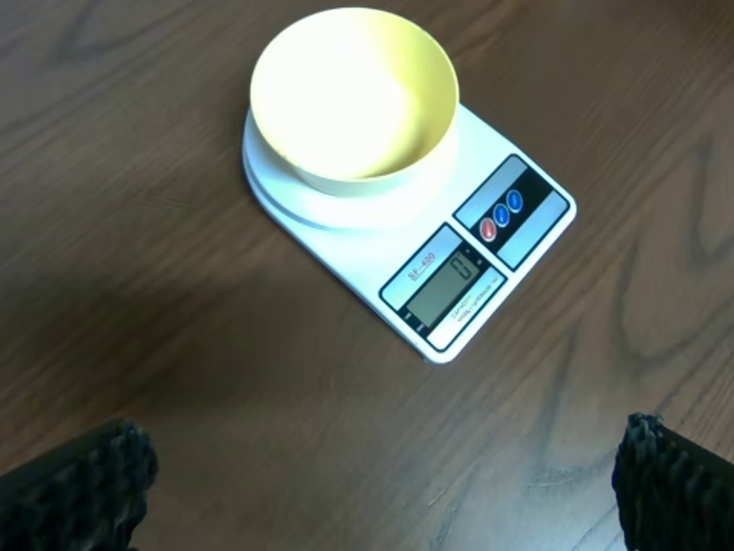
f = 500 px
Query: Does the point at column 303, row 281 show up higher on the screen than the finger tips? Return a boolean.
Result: True.
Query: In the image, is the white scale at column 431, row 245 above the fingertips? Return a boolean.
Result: True.
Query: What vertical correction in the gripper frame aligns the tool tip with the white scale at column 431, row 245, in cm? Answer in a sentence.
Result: The up/down offset of the white scale at column 431, row 245 from the tool axis, in the gripper's frame, is 5.2 centimetres down.
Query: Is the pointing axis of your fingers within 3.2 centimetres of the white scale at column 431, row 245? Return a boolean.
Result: false
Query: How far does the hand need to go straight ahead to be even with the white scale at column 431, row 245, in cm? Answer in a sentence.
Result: Along where the gripper points, the separation between its tips and the white scale at column 431, row 245 is 22.7 centimetres.
